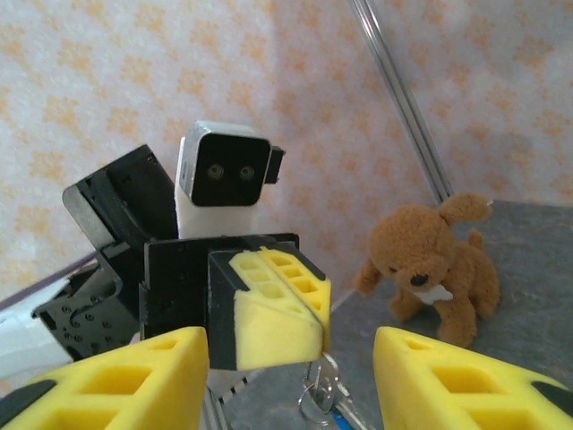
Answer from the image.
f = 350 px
If I nudge the brown plush dog at pixel (430, 269) horizontally to increase its separation from the gripper, does it move right or left?
right
If the robot clears objects from left to right in the image, which does it pick first, the brown plush dog at pixel (430, 269) or the keys at pixel (336, 408)?
the keys
